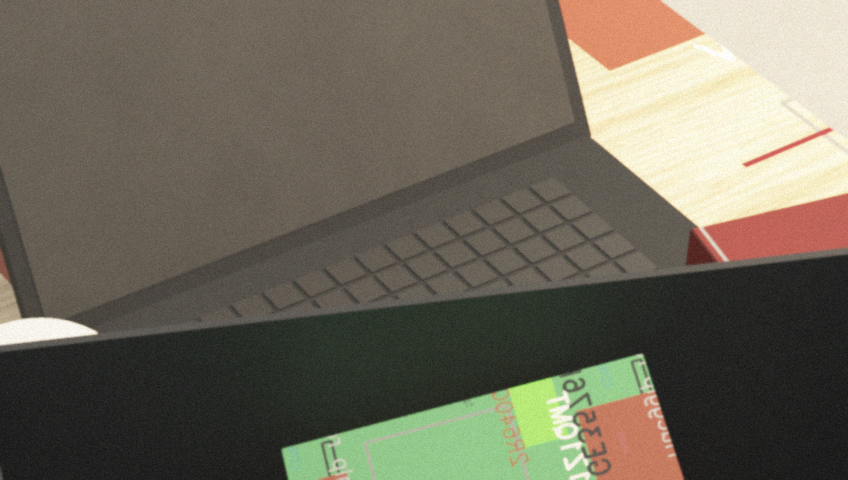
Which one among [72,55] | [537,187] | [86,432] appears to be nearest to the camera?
[86,432]

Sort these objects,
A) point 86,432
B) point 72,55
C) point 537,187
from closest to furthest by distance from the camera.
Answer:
point 86,432
point 72,55
point 537,187

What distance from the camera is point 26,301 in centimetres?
139.1

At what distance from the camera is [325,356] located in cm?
111.6

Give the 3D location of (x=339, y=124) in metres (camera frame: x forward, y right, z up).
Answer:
(1.474, -0.045, 0.061)

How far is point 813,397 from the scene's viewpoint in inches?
46.98

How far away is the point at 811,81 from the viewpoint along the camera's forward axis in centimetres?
300.4

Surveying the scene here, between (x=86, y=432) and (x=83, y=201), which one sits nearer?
(x=86, y=432)

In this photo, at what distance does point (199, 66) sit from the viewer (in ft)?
4.69

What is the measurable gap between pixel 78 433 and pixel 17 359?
0.05m

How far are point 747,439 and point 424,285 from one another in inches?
11.43

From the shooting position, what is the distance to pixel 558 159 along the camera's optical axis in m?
1.54

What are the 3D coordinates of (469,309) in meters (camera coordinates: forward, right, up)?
(1.118, 0.018, -0.028)

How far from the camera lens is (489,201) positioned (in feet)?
4.94

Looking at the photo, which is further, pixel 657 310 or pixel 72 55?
pixel 72 55

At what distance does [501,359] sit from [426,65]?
389mm

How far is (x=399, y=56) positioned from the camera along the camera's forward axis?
4.888 ft

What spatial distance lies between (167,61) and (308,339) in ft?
1.14

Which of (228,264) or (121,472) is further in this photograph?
(228,264)

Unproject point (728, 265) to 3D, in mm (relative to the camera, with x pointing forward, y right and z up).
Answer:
(1137, 124, -10)

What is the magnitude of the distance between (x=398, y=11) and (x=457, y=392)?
1.280 feet

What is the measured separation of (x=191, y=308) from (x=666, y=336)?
0.35m

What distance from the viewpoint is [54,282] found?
1397 mm
